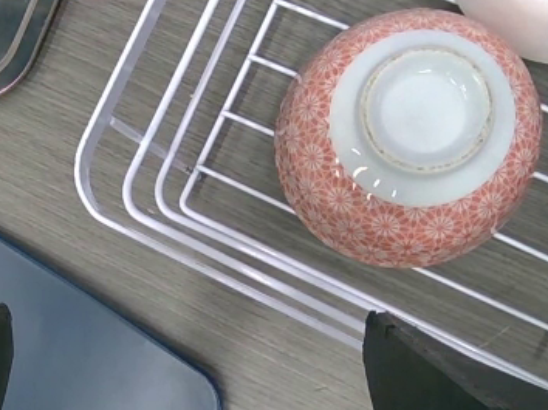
> Hey, quick question: would the red patterned bowl @ x=407, y=127 be narrow enough for the gripper if the fingers open to 190 mm?
[A] No
[B] Yes
B
> Without touching the camera, which way should the red patterned bowl @ x=407, y=127 be moved sideways so that it's centred horizontally in the frame?
[A] left
[B] right
A
